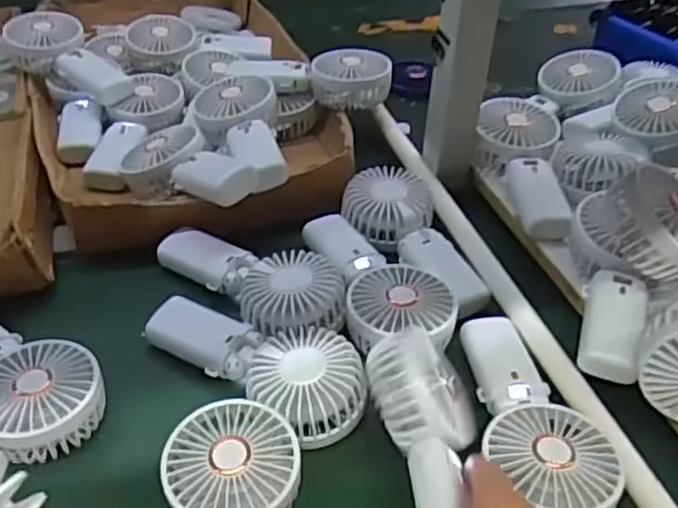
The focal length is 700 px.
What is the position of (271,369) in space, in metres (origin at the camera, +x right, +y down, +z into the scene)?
(-0.049, 0.083, 0.502)

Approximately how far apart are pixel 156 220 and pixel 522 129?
36.4 cm

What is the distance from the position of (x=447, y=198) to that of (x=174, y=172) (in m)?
0.260

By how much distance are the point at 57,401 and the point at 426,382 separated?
0.818ft

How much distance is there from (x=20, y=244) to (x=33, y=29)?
0.338 m

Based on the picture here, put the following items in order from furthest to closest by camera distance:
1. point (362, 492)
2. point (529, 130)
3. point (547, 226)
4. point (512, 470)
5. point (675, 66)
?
point (675, 66) → point (529, 130) → point (547, 226) → point (362, 492) → point (512, 470)

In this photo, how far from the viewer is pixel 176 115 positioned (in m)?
0.779

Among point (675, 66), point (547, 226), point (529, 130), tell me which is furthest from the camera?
point (675, 66)

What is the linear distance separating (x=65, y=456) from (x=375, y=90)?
48.0cm

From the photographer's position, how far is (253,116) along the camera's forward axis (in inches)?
27.42

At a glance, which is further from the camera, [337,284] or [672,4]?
[672,4]

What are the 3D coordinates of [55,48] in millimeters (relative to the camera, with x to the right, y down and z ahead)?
(-325, -236, 790)

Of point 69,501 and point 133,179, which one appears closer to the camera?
point 69,501

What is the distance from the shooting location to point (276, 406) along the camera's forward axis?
0.481 m

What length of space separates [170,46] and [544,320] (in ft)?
1.875

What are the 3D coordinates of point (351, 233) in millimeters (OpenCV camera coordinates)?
(11, -19, 642)

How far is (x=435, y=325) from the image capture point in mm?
542

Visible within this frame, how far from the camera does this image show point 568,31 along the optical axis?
1036mm

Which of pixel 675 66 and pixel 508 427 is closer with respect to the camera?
pixel 508 427

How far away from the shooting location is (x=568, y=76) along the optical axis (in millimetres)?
795

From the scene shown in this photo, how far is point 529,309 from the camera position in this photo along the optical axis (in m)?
0.571

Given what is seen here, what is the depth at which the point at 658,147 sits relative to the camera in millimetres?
691

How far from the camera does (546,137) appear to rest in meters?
0.703
